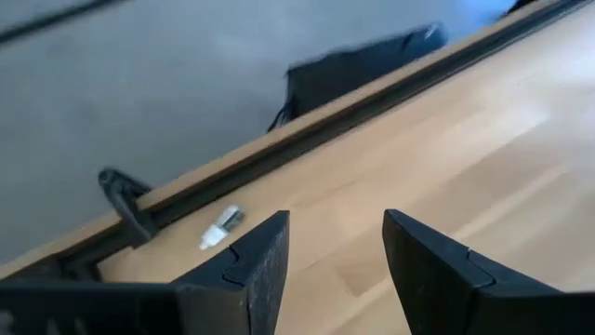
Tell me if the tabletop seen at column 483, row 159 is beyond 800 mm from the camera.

no

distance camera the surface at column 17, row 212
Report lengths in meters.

0.999 m or so.

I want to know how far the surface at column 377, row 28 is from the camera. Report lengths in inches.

Maybe 51.3 in.

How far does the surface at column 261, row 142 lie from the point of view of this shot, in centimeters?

Close to 31.5 cm.

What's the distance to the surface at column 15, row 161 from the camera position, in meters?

Around 1.046 m.

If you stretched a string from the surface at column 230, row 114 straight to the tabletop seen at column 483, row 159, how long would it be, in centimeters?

My estimate is 96.3 cm.

